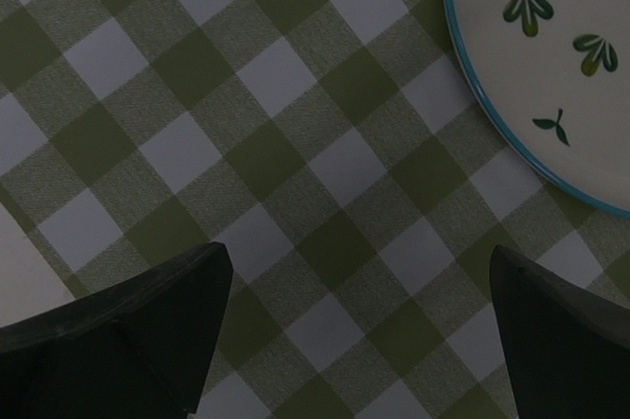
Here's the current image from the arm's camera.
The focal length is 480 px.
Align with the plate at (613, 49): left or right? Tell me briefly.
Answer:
Right for the plate at (613, 49).
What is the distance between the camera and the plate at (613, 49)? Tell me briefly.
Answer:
Approximately 204 millimeters.
